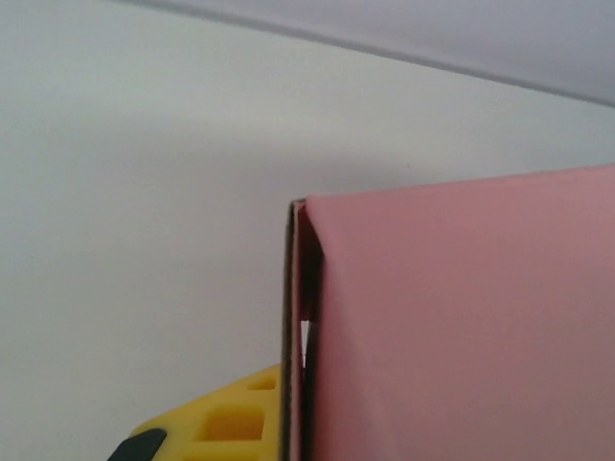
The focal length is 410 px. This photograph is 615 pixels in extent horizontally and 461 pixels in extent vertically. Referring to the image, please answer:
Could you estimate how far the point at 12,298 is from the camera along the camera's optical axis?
0.805 ft

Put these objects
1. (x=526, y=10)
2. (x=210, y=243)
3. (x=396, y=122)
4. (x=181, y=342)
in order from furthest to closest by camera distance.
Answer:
1. (x=526, y=10)
2. (x=396, y=122)
3. (x=210, y=243)
4. (x=181, y=342)

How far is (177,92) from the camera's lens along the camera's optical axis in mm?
367

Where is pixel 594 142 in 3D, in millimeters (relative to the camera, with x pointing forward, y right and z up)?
(513, 364, 111)

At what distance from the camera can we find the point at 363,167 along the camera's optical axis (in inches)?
15.01

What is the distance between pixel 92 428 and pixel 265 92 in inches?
12.15

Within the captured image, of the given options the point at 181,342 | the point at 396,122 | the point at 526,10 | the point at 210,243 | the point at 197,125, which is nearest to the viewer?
the point at 181,342

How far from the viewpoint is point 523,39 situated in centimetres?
53.5

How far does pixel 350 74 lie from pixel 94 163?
0.915 feet

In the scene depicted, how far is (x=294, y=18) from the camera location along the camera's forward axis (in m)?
0.488

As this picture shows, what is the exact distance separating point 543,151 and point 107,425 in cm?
50.1

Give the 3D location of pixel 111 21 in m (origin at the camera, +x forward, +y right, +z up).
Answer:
(0.392, -0.188, 0.200)

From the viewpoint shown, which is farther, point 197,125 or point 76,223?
point 197,125

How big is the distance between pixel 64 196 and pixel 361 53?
0.350 m

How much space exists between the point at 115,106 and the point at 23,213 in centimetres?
11.8

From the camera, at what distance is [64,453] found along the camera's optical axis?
21.4 cm

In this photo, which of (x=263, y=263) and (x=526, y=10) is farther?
(x=526, y=10)

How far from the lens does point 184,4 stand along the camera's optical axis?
439mm

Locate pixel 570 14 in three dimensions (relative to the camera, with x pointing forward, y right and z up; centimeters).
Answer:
(50.6, 32.8, 27.0)

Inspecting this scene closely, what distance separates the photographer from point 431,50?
1.761 ft

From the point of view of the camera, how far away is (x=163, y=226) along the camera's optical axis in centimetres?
29.7

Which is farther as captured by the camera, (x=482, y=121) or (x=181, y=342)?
(x=482, y=121)

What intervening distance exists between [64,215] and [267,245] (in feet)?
0.465
